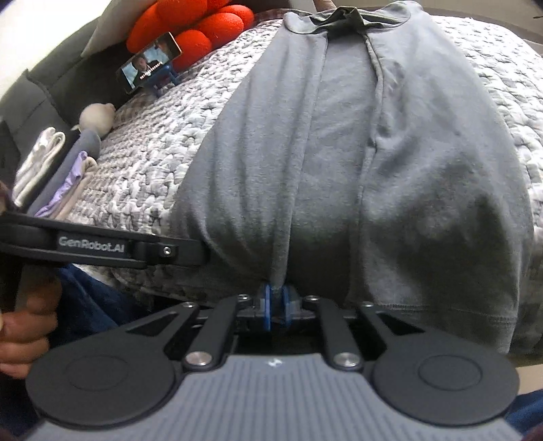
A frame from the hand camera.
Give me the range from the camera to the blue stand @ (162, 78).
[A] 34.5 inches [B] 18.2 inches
B
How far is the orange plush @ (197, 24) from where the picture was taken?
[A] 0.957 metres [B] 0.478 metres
B
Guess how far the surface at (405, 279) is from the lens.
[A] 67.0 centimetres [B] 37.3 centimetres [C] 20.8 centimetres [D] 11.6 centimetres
D
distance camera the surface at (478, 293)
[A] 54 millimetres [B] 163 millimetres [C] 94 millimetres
C
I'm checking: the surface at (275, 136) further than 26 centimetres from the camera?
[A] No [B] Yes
A
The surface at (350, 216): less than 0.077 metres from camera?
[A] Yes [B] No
B
